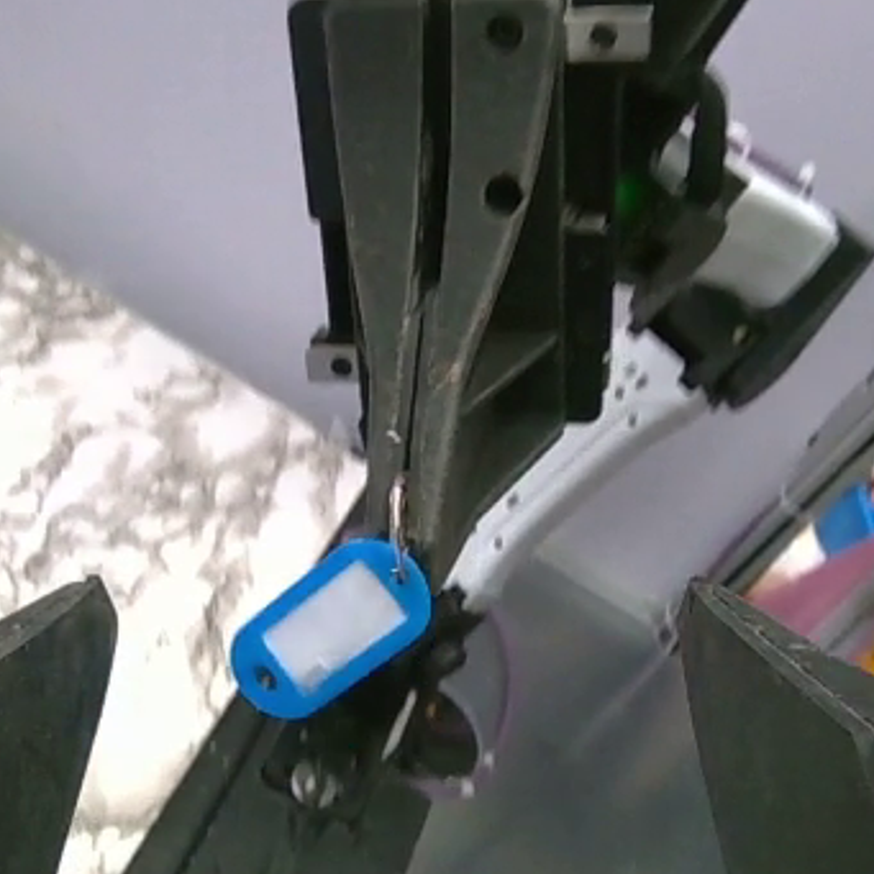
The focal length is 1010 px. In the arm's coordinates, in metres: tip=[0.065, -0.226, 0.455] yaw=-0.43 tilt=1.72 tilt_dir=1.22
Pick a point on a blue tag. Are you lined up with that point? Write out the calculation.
Blue tag: at (360, 611)
Where the gripper would land if lowered vertically: below the image
Error right in the image ~ 0.005 m
Error up in the image ~ 0.023 m
Image right, in the arm's axes = (cos(yaw), sin(yaw)) = (cos(-0.43), sin(-0.43)) = (0.909, -0.417)
Image up, in the arm's axes = (-sin(yaw), cos(yaw)) = (0.417, 0.909)
Move = error right * image right + error up * image up = 0.005 * (0.909, -0.417) + 0.023 * (0.417, 0.909) = (0.014, 0.019) m
Goal = tip + move = (0.065, -0.226) + (0.014, 0.019) = (0.079, -0.207) m
Distance to move = sqrt(0.014**2 + 0.019**2) = 0.024 m
Lined up (within 0.02 m)? 0.024 >= 0.02, so no
